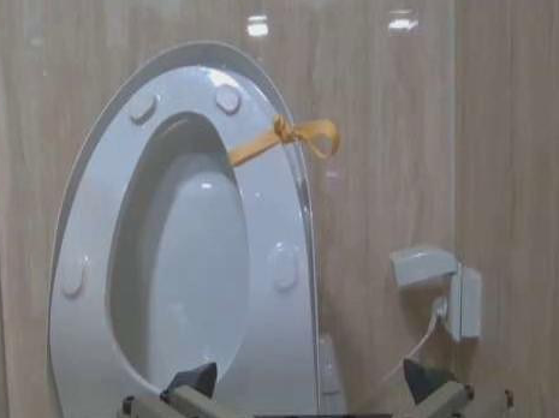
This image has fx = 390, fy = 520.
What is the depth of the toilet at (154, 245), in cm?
56.6
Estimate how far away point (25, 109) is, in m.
0.874
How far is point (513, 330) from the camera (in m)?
0.563
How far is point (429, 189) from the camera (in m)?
0.848
